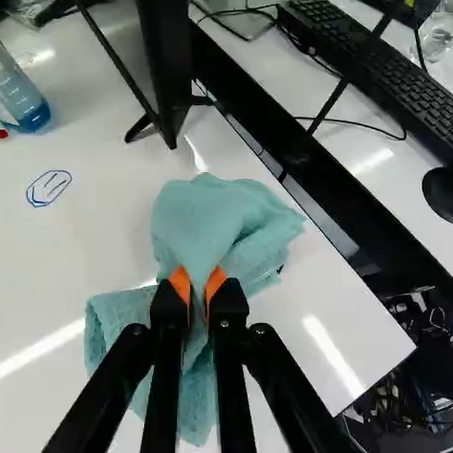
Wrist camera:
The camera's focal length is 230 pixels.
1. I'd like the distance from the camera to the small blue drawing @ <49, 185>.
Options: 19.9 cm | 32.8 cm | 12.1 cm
32.8 cm
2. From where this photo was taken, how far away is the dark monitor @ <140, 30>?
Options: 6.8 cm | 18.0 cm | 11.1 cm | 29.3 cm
18.0 cm
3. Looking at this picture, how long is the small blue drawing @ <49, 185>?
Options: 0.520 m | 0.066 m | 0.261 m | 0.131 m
0.066 m
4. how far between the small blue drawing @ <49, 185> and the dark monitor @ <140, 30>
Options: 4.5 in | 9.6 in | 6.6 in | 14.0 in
9.6 in
